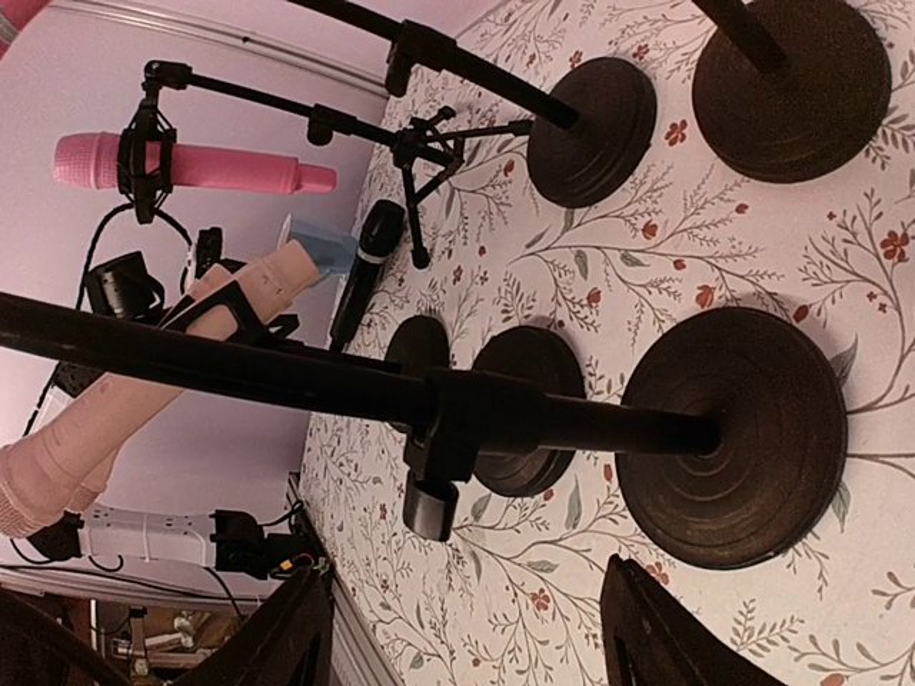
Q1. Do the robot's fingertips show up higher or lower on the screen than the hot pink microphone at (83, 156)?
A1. In the photo, the robot's fingertips appear lower than the hot pink microphone at (83, 156).

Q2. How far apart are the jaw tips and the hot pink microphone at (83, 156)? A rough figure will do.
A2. About 37 centimetres from the hot pink microphone at (83, 156).

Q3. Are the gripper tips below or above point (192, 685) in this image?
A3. In the image, the gripper tips are above point (192, 685).

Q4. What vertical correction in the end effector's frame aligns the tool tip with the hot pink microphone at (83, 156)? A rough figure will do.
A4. In the end effector's frame, the vertical correction needed to align with the hot pink microphone at (83, 156) is 10 centimetres up.

